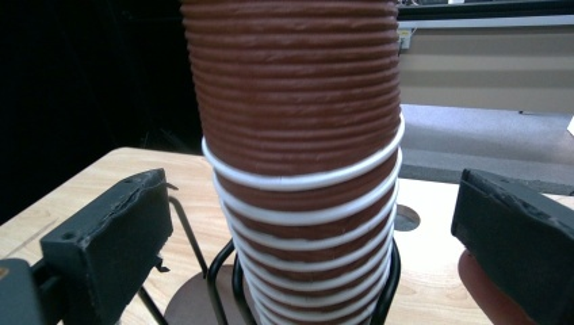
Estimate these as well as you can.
Range to pixel (140, 115)? Measure in centimeters.
around 135.0cm
Which is nearer to the camera, would you say: pixel (555, 168) or pixel (83, 198)?
pixel (83, 198)
How much distance separates the camera from pixel (442, 240)? Measure in centimeters.
around 34.2cm
Estimate how far from the lens pixel (90, 33) is. Measure in centimeters.
around 112.6cm
